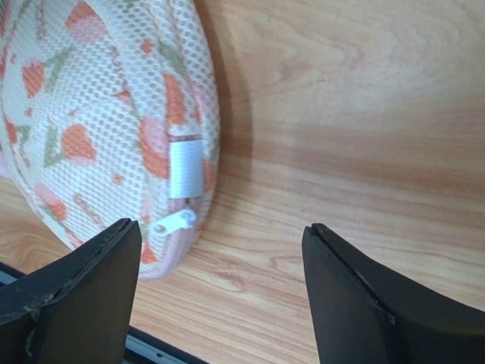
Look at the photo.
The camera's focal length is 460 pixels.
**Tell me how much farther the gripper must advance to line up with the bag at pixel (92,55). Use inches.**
3.7 inches

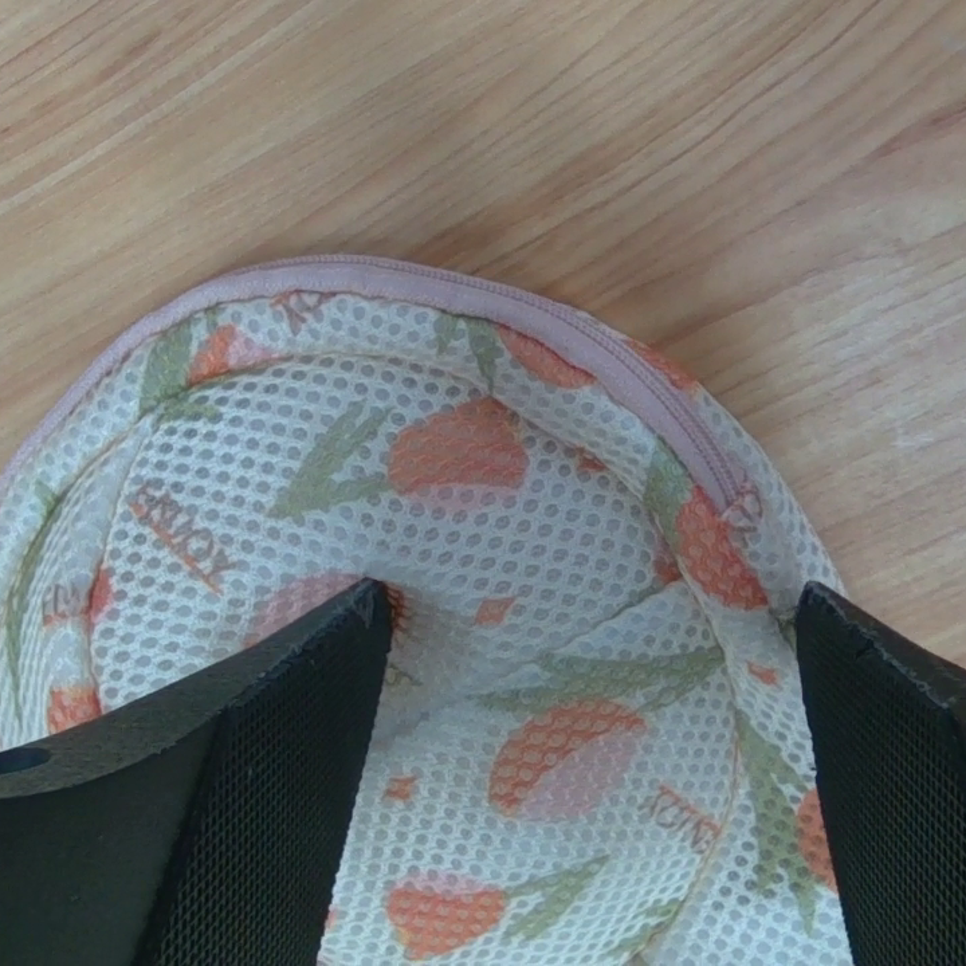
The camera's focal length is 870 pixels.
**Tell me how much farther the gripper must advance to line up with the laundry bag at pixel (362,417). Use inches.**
0.8 inches

